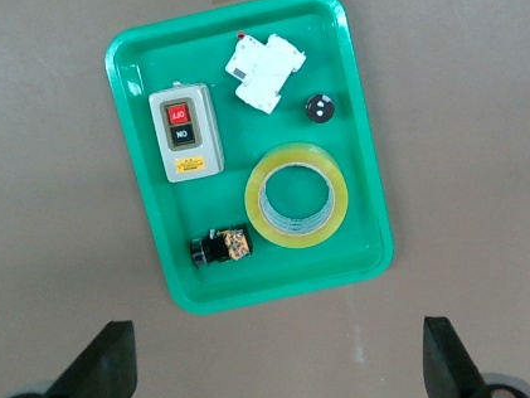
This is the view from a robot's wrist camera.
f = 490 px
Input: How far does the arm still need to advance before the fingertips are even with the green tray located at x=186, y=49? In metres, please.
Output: 0.390 metres.
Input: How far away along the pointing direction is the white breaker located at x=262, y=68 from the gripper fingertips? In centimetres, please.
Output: 35.9 centimetres.
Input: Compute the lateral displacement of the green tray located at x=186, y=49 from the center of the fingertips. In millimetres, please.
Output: Left 130 millimetres.
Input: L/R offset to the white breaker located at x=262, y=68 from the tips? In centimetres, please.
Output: Left 4.3 centimetres.
